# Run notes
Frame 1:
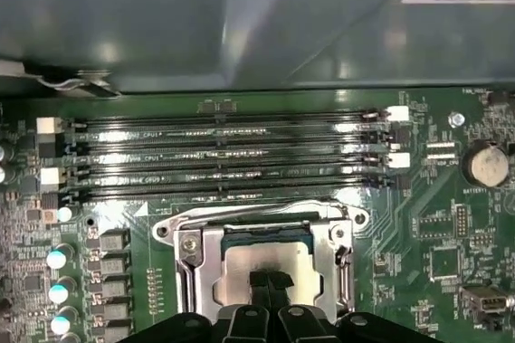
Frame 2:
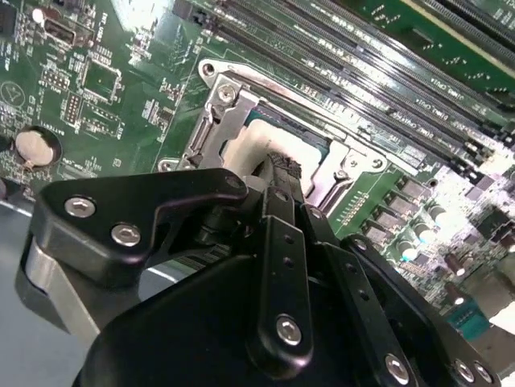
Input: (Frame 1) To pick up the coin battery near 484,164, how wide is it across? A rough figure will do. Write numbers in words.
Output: Twenty-three millimetres.
